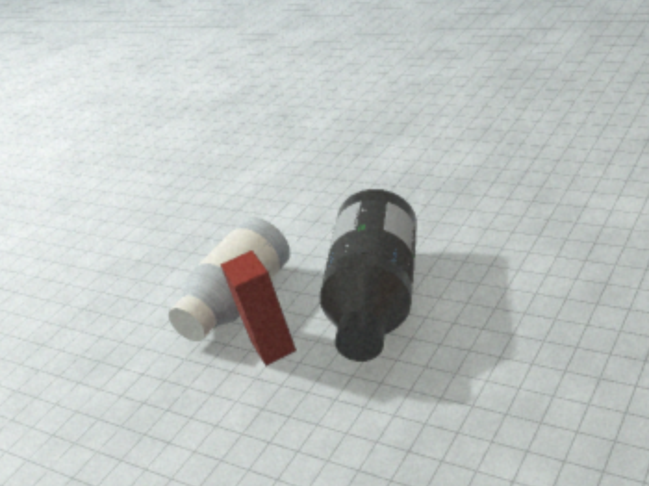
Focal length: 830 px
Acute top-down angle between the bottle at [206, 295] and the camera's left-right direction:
59 degrees
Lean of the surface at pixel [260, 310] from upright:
0 degrees
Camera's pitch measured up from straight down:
57 degrees
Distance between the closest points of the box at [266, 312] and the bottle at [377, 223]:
24 millimetres
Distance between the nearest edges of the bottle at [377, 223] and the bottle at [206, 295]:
39 millimetres
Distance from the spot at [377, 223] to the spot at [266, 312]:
95 millimetres
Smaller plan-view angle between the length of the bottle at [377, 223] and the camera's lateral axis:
82 degrees
